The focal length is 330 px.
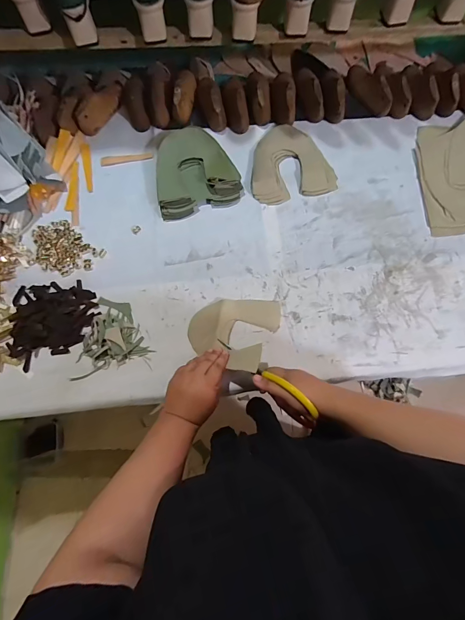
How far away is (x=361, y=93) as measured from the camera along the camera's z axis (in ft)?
2.410

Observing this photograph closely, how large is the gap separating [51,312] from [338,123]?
2.365 ft

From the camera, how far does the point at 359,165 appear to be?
2.269 ft

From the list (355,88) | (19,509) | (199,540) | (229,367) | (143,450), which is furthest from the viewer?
(19,509)

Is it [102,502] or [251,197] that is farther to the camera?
[251,197]

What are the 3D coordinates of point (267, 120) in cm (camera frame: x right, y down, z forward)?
(7.7, -42.4, 72.7)

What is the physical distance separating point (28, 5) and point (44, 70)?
1.330 feet

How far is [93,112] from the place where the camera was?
2.297ft

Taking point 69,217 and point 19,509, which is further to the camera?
point 19,509

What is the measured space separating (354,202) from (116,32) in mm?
591

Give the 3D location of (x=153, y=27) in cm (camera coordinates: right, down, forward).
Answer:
(-15.2, -54.1, 62.4)

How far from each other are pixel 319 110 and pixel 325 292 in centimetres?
39.2

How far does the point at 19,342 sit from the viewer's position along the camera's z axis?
596 mm

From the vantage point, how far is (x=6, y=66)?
0.966 meters

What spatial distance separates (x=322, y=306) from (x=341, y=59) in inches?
31.85

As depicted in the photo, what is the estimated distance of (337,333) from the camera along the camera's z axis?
0.607 meters

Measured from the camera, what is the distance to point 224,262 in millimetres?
648

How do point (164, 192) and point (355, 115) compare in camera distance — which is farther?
point (355, 115)

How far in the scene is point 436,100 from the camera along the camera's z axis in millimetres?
694

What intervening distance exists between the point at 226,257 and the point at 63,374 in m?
0.371

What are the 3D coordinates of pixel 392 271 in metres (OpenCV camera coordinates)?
(0.314, -0.075, 0.639)

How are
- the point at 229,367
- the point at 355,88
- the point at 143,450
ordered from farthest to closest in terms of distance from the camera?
the point at 355,88 > the point at 229,367 > the point at 143,450

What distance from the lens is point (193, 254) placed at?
65.3cm
